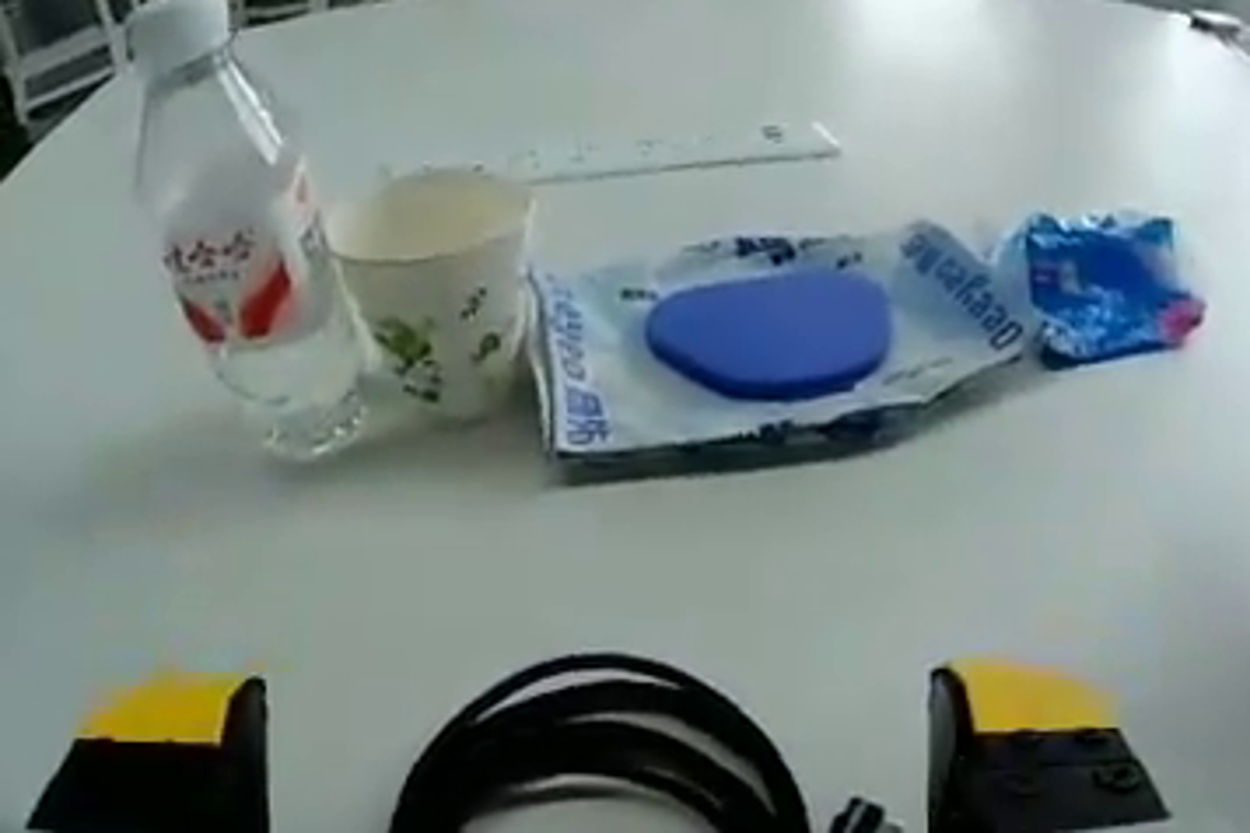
Determine the physical width of the paper cup. Measure in centimetres. Answer: 5.9
Is the white power strip or is the paper cup the farther one from the camera? Answer: white power strip
Quick one: depth of the blue packet (centimetres)? Answer: 31.9
I want to know how far the blue disc is from the camera. Measure in centimetres. Answer: 29.9
